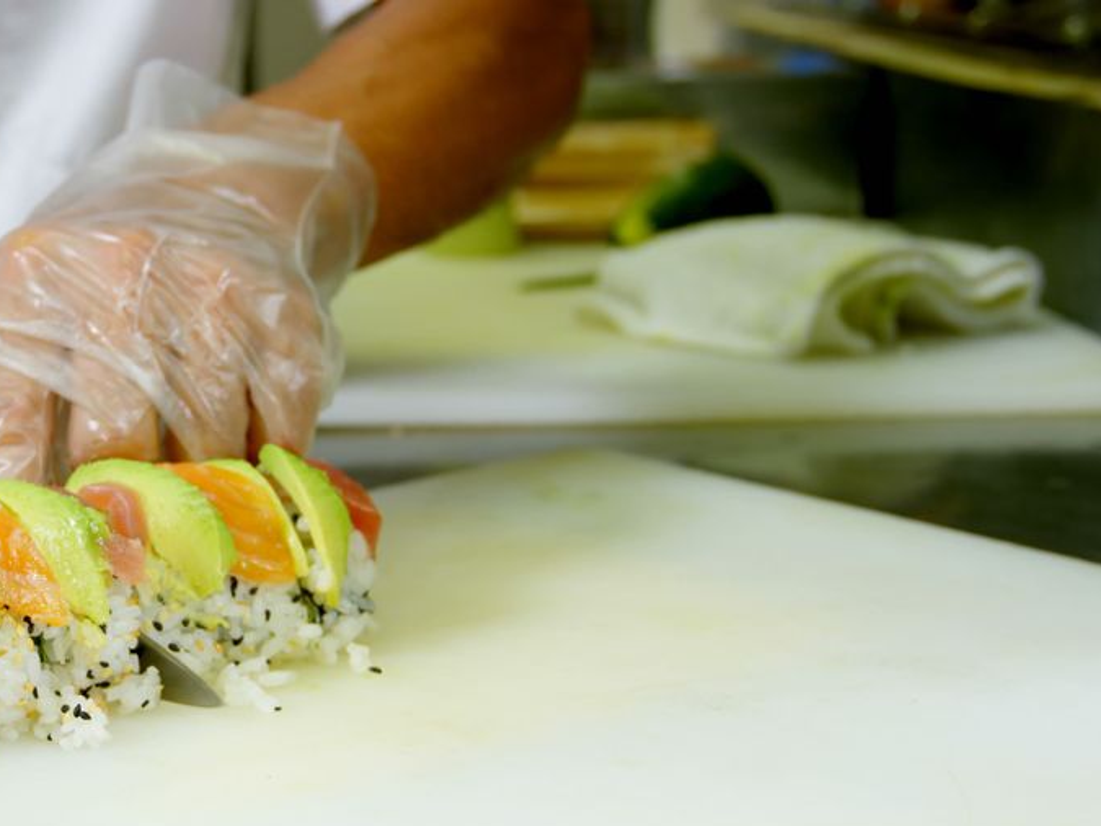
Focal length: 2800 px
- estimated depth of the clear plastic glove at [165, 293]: 68.5 centimetres.
